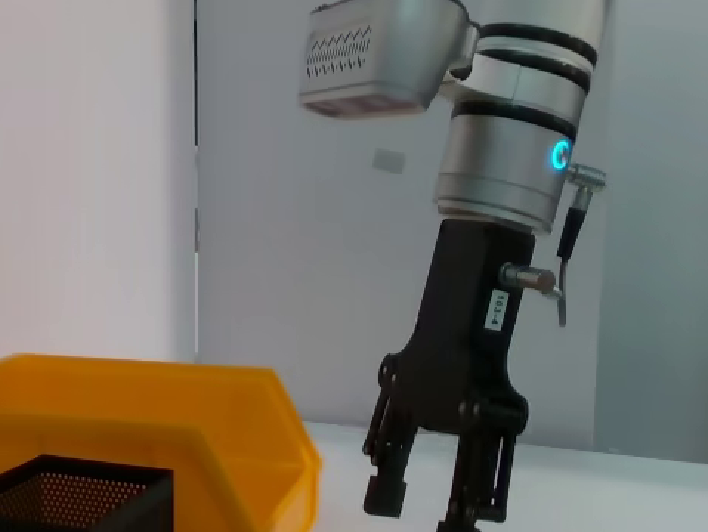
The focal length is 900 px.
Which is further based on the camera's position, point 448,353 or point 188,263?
point 188,263

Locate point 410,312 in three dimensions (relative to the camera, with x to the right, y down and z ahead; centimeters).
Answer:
(5.6, 4.6, 89.6)

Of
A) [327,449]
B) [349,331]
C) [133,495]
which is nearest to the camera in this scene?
[133,495]

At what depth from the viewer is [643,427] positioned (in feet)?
8.77

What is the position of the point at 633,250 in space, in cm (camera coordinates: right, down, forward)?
(81.0, -4.4, 265.1)

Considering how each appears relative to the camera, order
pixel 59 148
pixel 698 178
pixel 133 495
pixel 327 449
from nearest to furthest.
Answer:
pixel 133 495 < pixel 59 148 < pixel 327 449 < pixel 698 178

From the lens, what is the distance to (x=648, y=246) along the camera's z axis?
2.64 meters

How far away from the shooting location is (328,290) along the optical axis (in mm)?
913

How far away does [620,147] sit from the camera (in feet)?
8.67

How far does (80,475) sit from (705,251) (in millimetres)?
2446

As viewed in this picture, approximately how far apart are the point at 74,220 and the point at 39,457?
1.080ft

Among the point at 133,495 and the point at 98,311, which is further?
the point at 98,311

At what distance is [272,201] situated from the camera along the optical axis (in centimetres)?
91.9

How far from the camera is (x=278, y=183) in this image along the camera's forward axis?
0.92m

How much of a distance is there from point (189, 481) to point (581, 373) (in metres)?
0.52

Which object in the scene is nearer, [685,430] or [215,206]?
[215,206]

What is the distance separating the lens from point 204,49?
92.1 centimetres

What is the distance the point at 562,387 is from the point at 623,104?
1.93m

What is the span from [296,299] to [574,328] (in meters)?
0.28

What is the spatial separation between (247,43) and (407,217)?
0.24 m

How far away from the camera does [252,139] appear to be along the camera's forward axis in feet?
3.01

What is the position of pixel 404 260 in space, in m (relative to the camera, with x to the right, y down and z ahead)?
(0.050, -0.005, 0.893)

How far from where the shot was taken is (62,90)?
70.1 centimetres
